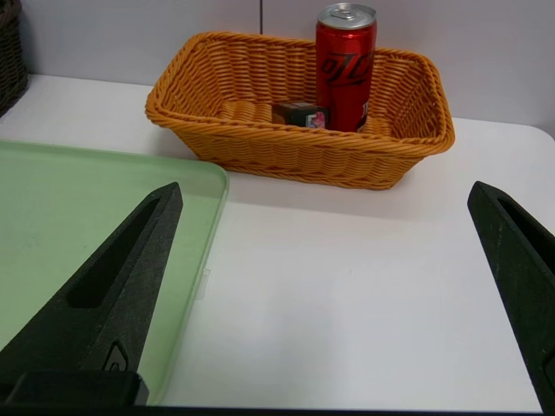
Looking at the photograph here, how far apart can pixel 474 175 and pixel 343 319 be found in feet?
0.845

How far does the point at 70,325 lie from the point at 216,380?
0.221 metres

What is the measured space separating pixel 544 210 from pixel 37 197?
539 mm

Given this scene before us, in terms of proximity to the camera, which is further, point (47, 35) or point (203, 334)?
point (47, 35)

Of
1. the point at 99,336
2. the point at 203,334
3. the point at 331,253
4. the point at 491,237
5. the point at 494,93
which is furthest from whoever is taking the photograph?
the point at 494,93

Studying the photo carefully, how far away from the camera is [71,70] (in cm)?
55.3

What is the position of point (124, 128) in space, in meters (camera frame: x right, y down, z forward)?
(-0.192, -0.100, 0.481)

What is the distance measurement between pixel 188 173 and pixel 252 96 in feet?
0.499

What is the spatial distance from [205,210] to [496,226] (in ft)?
1.008

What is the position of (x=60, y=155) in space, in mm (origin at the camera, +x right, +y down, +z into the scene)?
(-245, -60, 433)

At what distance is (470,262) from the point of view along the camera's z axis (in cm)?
34.9

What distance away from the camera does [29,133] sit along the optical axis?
46.8 centimetres

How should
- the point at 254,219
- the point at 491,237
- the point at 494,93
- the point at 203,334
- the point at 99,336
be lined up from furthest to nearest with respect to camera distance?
the point at 494,93, the point at 254,219, the point at 203,334, the point at 491,237, the point at 99,336

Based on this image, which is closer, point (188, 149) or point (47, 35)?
point (188, 149)

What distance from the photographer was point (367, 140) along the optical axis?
0.327 meters

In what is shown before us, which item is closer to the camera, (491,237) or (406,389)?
(491,237)

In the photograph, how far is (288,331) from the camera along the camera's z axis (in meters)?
0.296

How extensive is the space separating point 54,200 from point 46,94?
0.750ft

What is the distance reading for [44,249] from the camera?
345 mm

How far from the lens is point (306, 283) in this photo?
32.8cm

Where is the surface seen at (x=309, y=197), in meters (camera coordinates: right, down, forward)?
(0.034, -0.011, 0.403)

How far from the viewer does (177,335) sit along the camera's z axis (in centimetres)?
29.0

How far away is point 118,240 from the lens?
0.096 meters
